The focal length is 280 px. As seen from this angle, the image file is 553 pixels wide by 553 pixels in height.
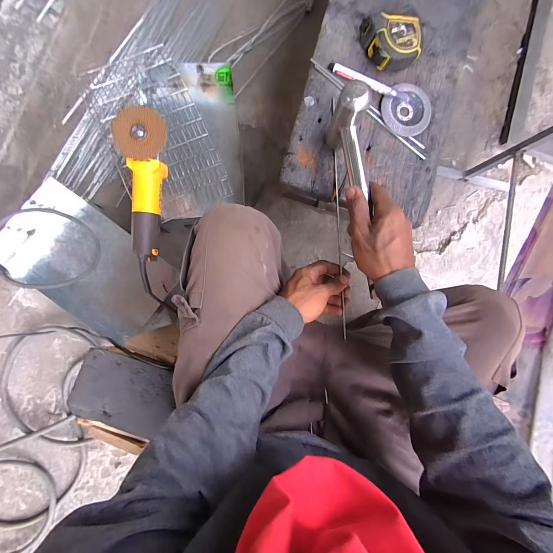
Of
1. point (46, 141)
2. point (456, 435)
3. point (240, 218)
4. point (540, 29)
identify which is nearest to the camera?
point (456, 435)

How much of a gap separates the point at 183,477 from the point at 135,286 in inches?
20.84

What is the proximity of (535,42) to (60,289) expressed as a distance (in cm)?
154.6

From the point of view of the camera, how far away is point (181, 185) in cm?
62.9

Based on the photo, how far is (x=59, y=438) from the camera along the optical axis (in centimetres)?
74.0

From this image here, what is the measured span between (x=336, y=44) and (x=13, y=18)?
31.98 inches

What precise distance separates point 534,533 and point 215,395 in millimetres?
287

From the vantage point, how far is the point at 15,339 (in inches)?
29.13

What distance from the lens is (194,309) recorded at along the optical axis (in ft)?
1.169

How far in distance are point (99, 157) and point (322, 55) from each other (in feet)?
2.209

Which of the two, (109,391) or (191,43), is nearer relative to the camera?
(109,391)

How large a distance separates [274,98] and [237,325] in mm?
759

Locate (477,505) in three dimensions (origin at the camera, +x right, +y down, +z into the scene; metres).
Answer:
(0.174, 0.200, 0.240)

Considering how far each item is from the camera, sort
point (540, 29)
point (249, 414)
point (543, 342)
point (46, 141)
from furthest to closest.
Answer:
point (540, 29)
point (46, 141)
point (543, 342)
point (249, 414)

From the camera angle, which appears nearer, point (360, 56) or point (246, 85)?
point (360, 56)

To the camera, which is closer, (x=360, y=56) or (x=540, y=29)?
(x=360, y=56)

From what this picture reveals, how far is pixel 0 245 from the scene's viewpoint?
0.617 meters

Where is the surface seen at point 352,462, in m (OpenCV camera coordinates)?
(0.094, 0.232, 0.343)

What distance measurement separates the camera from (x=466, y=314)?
377 mm

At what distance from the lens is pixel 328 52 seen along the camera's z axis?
43.3 cm

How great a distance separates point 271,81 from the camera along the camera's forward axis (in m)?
0.819

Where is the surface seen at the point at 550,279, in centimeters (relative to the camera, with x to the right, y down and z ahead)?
(66.5, 0.8, 67.1)

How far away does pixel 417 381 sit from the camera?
0.283 metres
